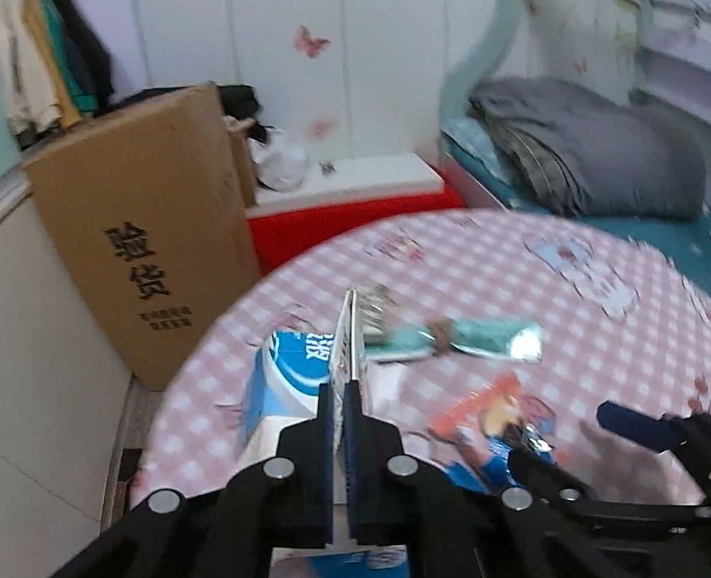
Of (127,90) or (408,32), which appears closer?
(127,90)

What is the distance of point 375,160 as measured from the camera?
1375mm

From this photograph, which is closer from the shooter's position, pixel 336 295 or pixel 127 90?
pixel 336 295

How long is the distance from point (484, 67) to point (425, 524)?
1.563 meters

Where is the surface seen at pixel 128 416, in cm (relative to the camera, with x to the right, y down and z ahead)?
(-70.5, 39.4, 93.9)

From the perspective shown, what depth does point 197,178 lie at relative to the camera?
66.6 cm

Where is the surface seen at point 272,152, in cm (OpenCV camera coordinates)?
(-26.7, -44.7, 112.6)

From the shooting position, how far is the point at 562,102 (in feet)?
3.471

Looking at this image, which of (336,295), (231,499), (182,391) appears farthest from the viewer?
(336,295)

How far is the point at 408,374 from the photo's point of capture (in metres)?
0.242

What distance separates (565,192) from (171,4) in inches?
55.46

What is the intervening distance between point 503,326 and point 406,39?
1304 mm

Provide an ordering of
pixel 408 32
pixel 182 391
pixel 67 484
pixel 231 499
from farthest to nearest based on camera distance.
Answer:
1. pixel 408 32
2. pixel 67 484
3. pixel 182 391
4. pixel 231 499

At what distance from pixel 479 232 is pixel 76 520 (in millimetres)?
991

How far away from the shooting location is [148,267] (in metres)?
0.769

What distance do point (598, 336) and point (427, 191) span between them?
3.374ft

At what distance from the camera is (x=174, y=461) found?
0.193m

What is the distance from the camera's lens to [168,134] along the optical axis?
0.593m

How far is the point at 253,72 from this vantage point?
1127 mm

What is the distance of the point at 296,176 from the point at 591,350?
1.123m

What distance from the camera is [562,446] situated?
187 mm

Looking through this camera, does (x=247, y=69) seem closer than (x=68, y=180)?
No

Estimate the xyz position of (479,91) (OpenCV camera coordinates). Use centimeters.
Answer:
(48.9, -76.4, 122.1)
